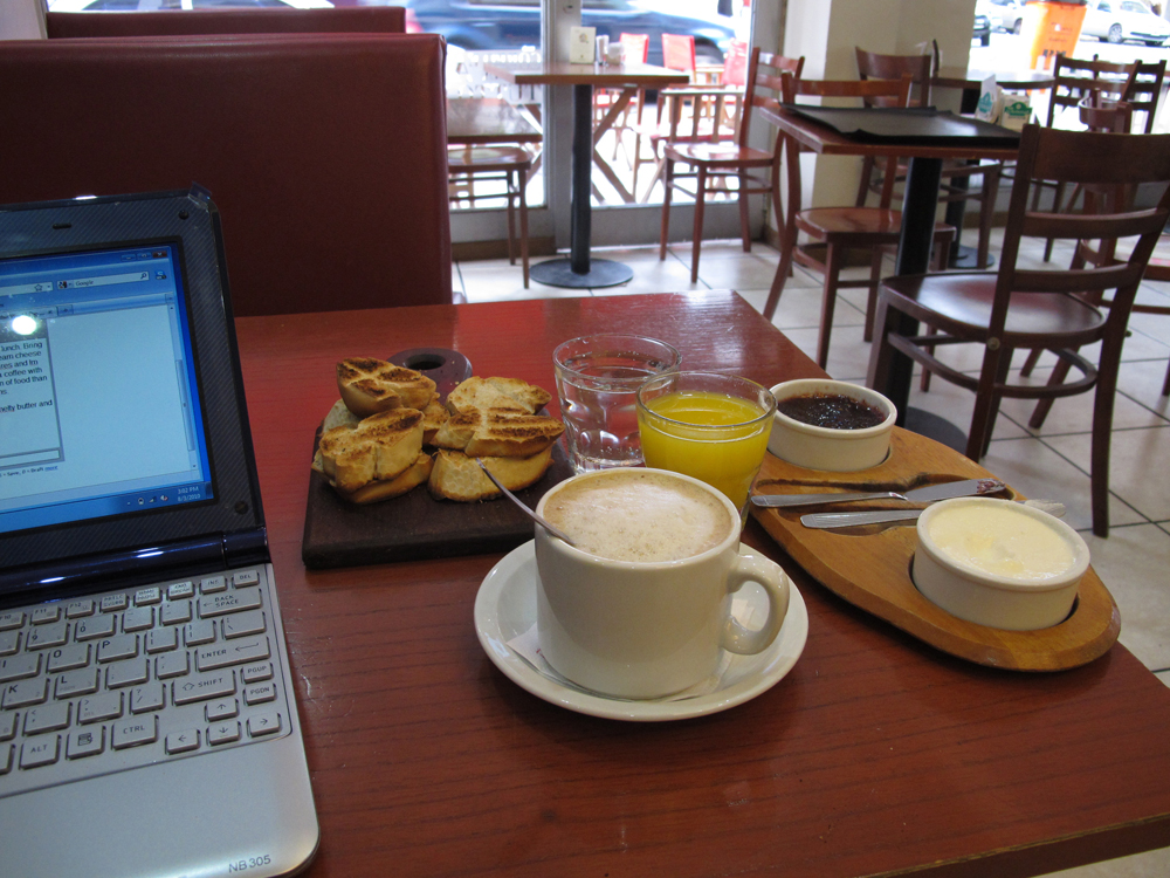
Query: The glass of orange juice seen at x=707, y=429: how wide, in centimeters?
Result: about 7.8 cm
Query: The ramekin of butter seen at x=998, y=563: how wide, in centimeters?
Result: about 8.2 cm
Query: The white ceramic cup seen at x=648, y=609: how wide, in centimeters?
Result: about 10.0 cm
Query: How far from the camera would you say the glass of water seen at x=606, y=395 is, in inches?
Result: about 26.9 in
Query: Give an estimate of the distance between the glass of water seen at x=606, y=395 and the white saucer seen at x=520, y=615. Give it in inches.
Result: about 6.9 in
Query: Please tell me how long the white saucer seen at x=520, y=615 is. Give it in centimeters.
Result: about 15.0 cm
